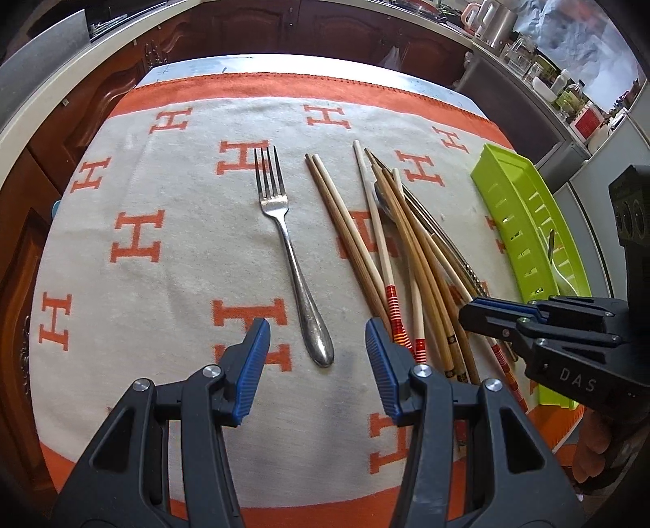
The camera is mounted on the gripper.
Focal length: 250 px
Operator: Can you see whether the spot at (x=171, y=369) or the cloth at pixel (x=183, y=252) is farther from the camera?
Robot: the cloth at pixel (x=183, y=252)
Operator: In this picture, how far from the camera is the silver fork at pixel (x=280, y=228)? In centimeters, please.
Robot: 17.5 cm
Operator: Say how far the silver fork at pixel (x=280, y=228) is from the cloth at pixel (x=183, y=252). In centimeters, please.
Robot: 7.2 cm
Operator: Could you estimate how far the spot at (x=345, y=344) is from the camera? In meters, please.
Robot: 0.150 m
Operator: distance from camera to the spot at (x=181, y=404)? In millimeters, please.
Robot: 63 mm
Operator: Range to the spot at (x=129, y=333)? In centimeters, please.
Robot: 12.5 cm
